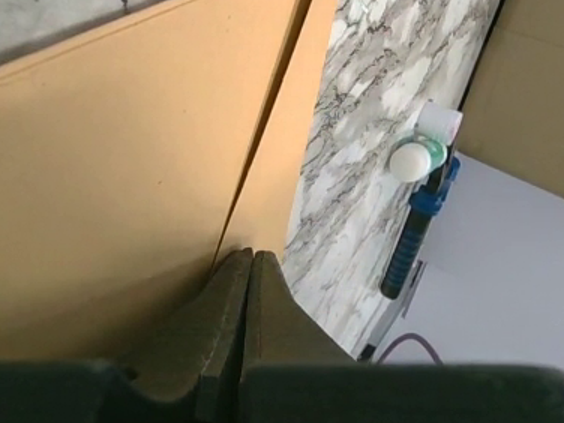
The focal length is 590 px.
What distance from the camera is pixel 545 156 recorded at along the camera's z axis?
46.1 cm

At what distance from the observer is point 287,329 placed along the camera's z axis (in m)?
0.094

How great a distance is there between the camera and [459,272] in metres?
0.790

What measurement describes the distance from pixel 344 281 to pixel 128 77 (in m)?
0.257

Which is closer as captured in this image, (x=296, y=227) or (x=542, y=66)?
(x=296, y=227)

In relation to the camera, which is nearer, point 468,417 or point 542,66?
point 468,417

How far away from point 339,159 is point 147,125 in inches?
4.96

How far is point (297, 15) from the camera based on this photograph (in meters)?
0.123

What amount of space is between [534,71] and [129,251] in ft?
1.410

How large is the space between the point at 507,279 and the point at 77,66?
2.525ft

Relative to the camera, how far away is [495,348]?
80.3cm

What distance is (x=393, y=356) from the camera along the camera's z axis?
0.876 metres

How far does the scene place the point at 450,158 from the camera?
1.385 feet

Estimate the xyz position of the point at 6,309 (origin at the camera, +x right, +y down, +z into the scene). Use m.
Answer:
(-0.036, 0.013, 0.077)

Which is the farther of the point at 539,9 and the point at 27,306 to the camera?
the point at 539,9

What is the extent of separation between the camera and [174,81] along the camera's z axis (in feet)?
0.299

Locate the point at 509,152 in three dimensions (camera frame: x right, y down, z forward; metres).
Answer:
(0.184, -0.048, 0.475)

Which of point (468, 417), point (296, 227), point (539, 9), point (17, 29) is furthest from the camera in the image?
point (539, 9)

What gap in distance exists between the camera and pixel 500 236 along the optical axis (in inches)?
29.50

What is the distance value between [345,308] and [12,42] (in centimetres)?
32.9

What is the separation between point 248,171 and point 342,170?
9.3cm

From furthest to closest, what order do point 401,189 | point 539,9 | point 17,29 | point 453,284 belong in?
point 453,284 > point 539,9 > point 401,189 > point 17,29

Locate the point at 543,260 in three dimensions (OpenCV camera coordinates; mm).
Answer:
(326, 60, 735)
